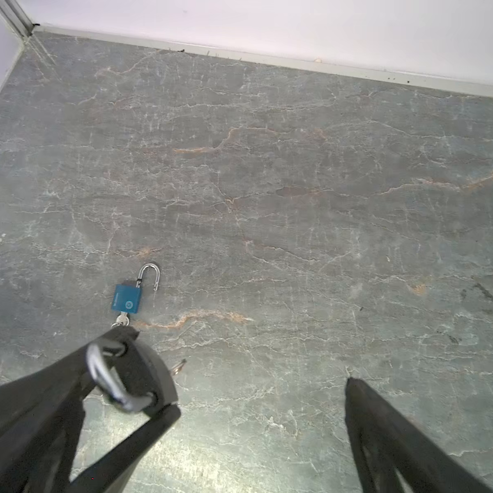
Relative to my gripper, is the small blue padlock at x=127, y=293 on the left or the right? Easy: left.
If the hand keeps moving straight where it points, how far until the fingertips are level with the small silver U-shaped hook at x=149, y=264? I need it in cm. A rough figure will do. Approx. 29 cm.
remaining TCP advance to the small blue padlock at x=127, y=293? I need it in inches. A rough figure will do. 10 in or so.
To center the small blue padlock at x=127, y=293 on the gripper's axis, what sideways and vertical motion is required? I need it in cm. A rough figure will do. The gripper should go 12 cm left and 16 cm down.
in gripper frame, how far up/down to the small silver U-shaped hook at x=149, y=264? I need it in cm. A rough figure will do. Move 13 cm down.
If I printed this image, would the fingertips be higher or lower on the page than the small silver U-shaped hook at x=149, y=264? In the image, the fingertips appear lower than the small silver U-shaped hook at x=149, y=264.
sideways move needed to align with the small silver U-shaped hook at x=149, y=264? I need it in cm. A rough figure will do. About 9 cm left, I think.
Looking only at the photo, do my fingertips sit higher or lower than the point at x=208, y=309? In the photo, the fingertips appear lower than the point at x=208, y=309.
